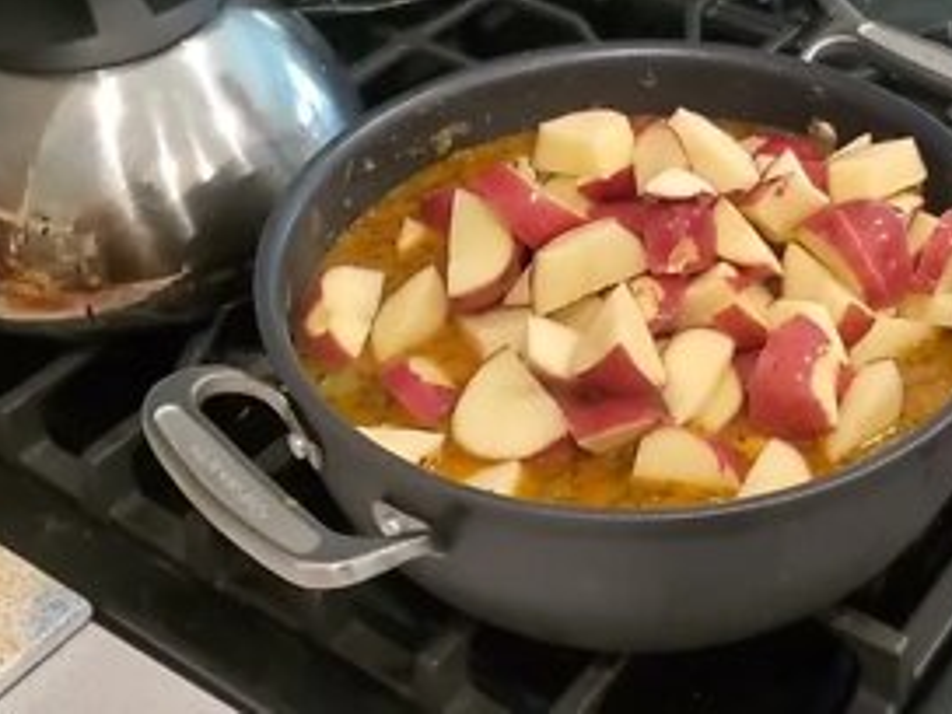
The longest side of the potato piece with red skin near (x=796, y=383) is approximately 0.048m.
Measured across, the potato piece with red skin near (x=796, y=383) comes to 0.032m.
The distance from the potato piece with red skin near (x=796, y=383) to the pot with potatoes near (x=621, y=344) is 0.071m.
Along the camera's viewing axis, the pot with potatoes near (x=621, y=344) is 1.064m out.
